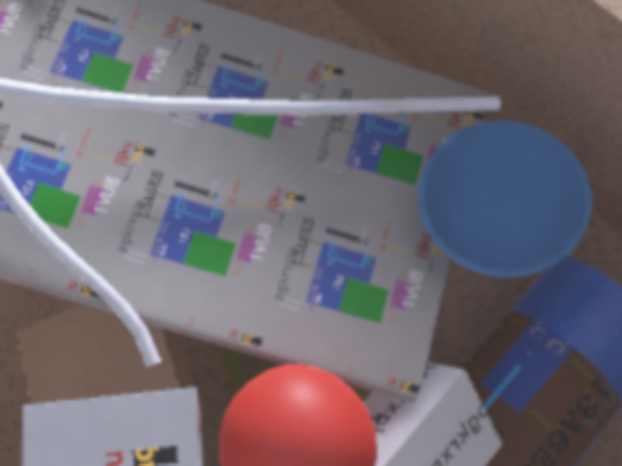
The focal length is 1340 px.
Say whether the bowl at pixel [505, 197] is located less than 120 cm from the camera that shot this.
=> Yep.
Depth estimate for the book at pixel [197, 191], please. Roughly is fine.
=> Somewhere near 63 cm.
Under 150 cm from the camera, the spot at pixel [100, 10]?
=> Yep.
